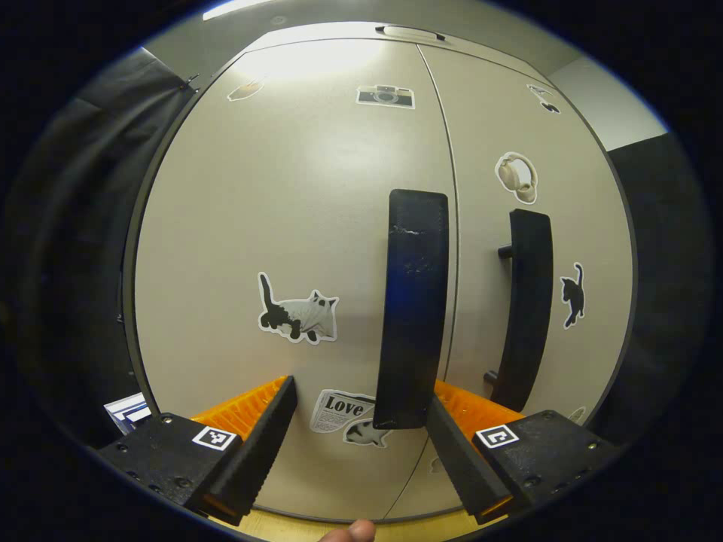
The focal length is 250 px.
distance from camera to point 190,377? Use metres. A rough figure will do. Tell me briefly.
Measured from the camera, point 190,377 is 0.16 m away.
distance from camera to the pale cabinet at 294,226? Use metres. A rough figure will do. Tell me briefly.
Measured from the camera, the pale cabinet at 294,226 is 0.17 m away.
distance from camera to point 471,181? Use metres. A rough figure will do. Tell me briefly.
Measured from the camera, point 471,181 is 0.18 m away.
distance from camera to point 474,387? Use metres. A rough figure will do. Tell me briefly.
Measured from the camera, point 474,387 is 0.16 m away.
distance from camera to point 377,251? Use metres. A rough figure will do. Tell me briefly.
Measured from the camera, point 377,251 is 0.17 m away.
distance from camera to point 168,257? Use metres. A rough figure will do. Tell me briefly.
Measured from the camera, point 168,257 is 0.16 m away.
